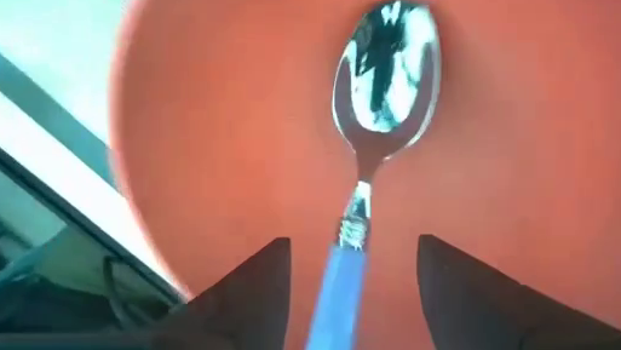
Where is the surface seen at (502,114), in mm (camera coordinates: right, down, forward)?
(68, -21, 137)

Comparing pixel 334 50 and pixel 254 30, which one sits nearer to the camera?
pixel 254 30

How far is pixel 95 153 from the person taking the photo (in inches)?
8.62

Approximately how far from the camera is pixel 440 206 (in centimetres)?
15.6

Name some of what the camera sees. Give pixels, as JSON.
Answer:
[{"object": "light blue handle", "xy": [329, 304]}]

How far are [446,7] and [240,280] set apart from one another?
0.346 feet

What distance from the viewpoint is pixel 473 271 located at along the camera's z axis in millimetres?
80

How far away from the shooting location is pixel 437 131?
14.7 centimetres

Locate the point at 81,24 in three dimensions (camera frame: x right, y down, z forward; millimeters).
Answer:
(-103, -67, 180)

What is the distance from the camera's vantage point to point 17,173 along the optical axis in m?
0.253

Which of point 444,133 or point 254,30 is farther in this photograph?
point 444,133

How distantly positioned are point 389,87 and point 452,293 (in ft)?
0.241

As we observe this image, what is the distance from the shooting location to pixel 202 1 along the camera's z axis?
0.309 feet

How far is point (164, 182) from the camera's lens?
0.397 feet

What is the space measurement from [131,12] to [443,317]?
9.5 cm

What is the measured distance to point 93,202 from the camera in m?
0.241

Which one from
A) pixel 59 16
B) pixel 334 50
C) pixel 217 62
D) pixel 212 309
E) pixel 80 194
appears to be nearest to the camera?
pixel 212 309

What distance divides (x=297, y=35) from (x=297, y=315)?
0.307 feet
